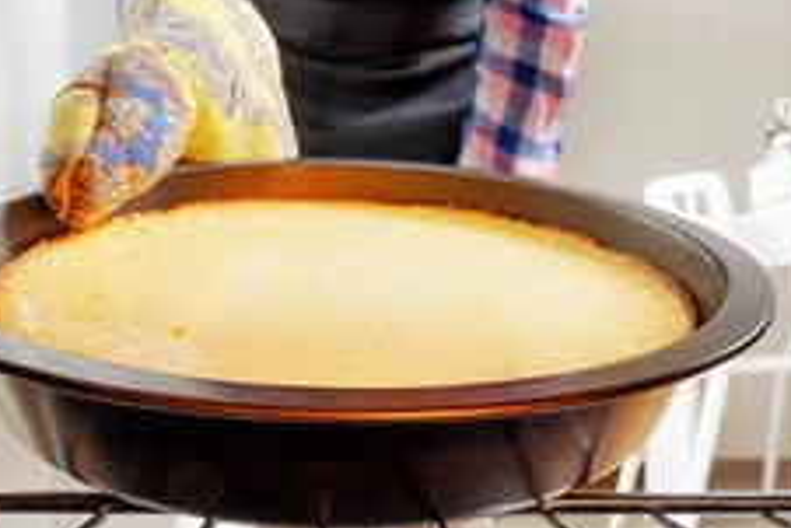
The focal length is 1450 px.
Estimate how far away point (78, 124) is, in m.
0.634
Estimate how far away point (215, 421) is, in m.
0.440
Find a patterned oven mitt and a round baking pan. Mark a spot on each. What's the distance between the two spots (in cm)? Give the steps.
Patterned oven mitt: at (166, 99), depth ≈ 66.8 cm
Round baking pan: at (334, 421), depth ≈ 43.9 cm
Difference across the image ≈ 16.0 cm
Depth difference = 66.8 - 43.9 = 22.9 cm
Total distance = sqrt(difference across the image^2 + depth difference^2) = sqrt(16.0^2 + 22.9^2) = 27.9 cm
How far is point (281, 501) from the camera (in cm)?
47.5
